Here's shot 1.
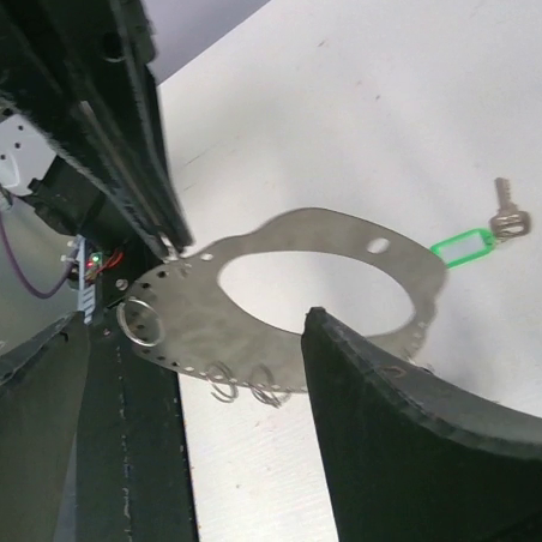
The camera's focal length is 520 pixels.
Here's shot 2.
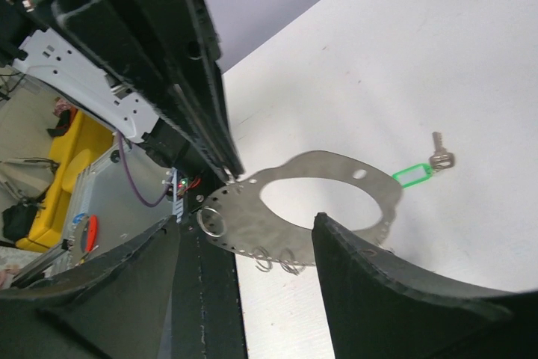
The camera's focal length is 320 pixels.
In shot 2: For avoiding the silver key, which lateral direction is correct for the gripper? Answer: Left
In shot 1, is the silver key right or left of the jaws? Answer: Right
